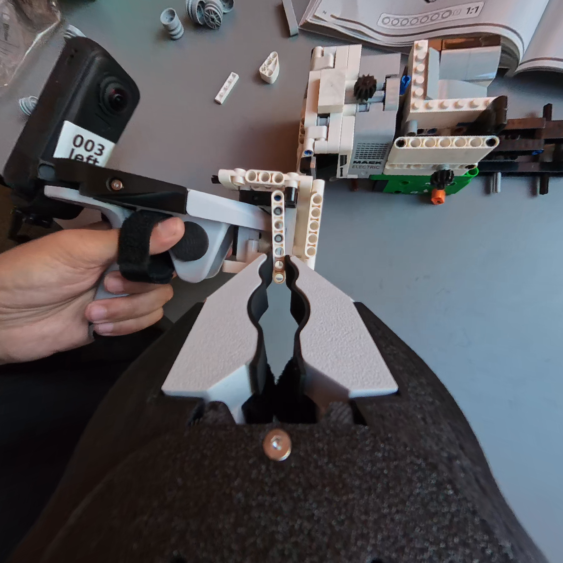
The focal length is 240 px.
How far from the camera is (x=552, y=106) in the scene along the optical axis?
0.616 feet

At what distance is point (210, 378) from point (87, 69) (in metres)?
0.208

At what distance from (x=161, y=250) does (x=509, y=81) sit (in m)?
0.305

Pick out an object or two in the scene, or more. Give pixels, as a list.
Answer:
- white-and-green truck chassis [396,127]

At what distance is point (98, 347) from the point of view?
0.703ft

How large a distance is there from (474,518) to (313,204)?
5.39 inches

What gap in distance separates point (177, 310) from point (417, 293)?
0.705 ft

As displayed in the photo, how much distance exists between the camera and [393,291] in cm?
19.7

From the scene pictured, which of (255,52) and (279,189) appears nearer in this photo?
(279,189)

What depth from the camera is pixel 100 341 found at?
220 mm

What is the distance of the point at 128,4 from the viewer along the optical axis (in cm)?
26.6

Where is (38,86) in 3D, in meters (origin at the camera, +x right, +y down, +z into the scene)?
(-0.285, -0.229, 0.277)

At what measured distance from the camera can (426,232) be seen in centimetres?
19.7

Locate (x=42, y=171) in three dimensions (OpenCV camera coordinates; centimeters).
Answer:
(-14.3, -6.5, 14.1)

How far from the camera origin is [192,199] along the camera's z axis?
14.1cm

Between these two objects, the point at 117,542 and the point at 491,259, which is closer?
the point at 117,542

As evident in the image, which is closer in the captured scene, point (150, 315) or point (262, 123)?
point (150, 315)

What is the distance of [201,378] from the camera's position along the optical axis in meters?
0.067
